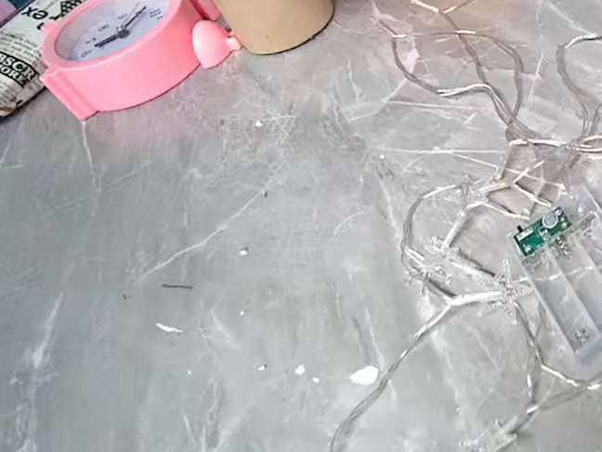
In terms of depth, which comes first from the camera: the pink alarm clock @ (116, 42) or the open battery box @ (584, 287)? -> open battery box
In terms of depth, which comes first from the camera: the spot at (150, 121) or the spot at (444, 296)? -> spot at (444, 296)
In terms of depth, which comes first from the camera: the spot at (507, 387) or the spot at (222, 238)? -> spot at (507, 387)
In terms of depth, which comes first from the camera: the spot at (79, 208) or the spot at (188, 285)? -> spot at (188, 285)
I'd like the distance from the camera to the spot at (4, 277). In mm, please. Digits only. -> 498
